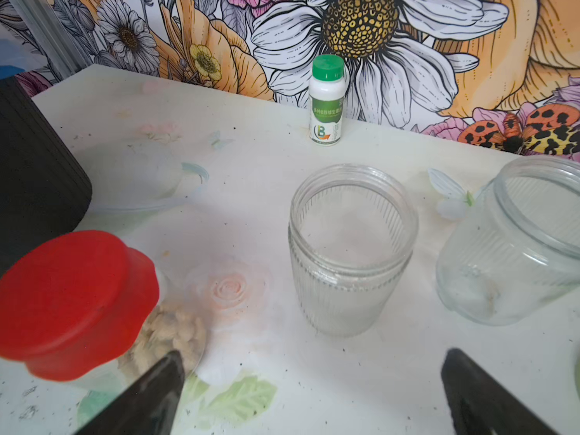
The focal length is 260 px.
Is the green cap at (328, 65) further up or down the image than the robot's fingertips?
up
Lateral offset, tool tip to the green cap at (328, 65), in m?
right 0.016 m
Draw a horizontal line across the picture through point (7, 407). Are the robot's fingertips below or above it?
above
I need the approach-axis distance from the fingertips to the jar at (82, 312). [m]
0.029 m
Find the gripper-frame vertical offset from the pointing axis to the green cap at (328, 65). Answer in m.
up 0.096 m
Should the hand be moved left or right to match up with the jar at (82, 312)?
left
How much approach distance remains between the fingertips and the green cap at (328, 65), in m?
0.303 m
